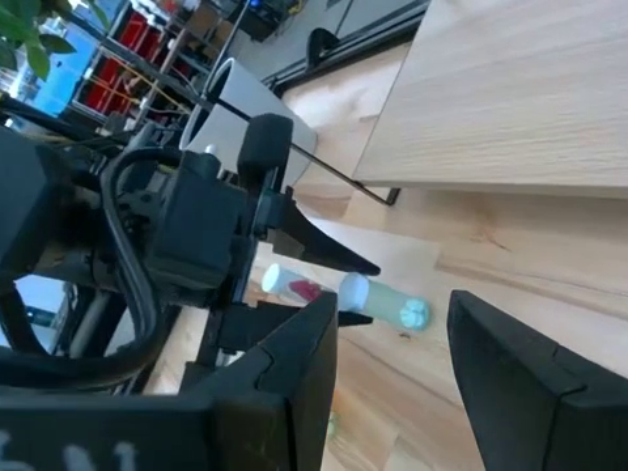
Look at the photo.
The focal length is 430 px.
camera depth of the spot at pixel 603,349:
19 centimetres.
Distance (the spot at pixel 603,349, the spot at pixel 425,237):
15 centimetres.
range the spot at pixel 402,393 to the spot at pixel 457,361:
20 centimetres.
